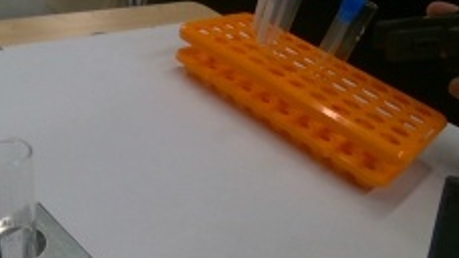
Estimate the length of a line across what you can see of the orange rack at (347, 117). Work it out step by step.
True size ≈ 23.5 cm
Opposite edges: (182, 30), (414, 156)
Size in the image = √((414 - 182)² + (156 - 30)²) = 264 px
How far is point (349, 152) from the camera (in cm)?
36.9
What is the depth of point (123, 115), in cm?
37.2
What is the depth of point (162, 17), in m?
0.622
